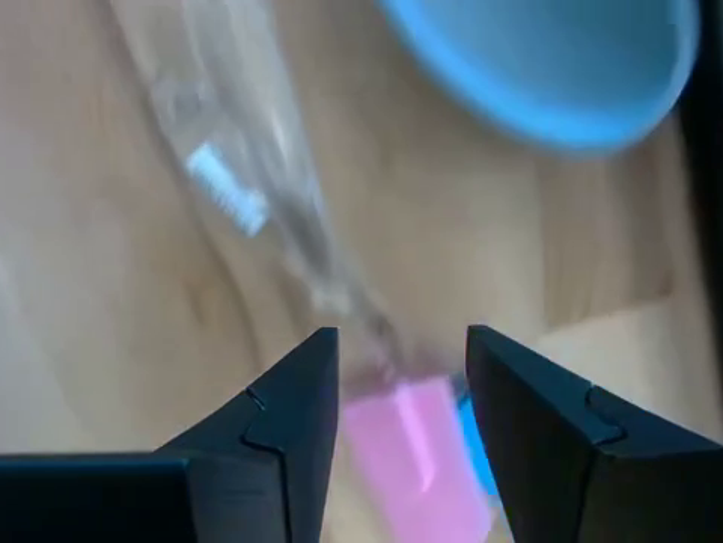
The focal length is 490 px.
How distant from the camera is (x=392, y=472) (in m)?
0.139

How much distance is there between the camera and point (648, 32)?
10.7 cm

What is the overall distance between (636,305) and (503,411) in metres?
0.077

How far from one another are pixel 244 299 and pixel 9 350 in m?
0.066

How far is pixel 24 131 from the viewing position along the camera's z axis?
0.407 feet

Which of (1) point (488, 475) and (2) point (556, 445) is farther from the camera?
(1) point (488, 475)

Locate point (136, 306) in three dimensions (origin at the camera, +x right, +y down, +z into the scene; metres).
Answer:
(-0.061, 0.010, 0.134)

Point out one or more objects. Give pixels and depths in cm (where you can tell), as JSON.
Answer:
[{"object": "pink spatula", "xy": [398, 438], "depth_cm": 13.6}, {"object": "blue spatula", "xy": [478, 451]}, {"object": "grey spoon", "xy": [280, 148], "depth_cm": 12.7}]

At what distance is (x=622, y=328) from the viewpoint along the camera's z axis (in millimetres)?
141

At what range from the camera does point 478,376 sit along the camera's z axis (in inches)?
3.96

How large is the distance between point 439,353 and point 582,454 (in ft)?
0.252

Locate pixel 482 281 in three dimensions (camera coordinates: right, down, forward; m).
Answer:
(0.034, 0.003, 0.136)

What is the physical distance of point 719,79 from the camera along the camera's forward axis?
11.5 cm

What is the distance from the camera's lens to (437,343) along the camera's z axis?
0.139m

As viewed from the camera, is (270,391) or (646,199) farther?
(646,199)

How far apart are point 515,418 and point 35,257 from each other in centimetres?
12.6

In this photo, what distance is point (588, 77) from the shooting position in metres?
0.110
